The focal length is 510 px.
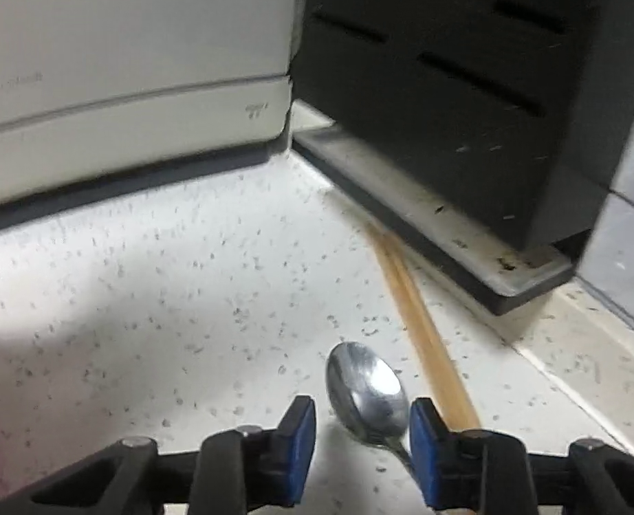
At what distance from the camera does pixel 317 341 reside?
0.230 m

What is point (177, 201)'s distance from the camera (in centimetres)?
32.0

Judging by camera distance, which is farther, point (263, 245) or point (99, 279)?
point (263, 245)

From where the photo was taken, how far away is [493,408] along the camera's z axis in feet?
0.666

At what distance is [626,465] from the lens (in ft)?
0.236

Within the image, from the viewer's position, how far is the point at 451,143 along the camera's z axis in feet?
0.613

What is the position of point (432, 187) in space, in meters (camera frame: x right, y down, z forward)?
(0.046, -0.028, 0.202)

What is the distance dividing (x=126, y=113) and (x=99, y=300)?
0.122 m

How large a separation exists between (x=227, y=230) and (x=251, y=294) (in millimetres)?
57

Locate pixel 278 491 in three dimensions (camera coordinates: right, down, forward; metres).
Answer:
(-0.008, 0.044, 0.090)

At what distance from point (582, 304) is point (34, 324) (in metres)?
0.253

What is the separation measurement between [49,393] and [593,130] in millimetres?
232

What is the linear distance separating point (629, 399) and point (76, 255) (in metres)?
0.286

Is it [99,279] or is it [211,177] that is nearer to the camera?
[99,279]

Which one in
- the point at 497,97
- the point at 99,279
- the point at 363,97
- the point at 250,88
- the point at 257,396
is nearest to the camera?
the point at 497,97

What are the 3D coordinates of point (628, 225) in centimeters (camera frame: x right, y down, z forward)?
(12.5, -1.4, 18.1)

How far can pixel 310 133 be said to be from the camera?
28.9 cm

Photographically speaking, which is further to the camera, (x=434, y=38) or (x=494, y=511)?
(x=434, y=38)

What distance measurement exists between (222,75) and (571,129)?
0.235 metres

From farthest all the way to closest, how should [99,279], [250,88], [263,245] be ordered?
[250,88] > [263,245] > [99,279]

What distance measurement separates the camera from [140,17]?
26.3cm

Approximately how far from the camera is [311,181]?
352 mm

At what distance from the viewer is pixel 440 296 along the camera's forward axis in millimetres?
262
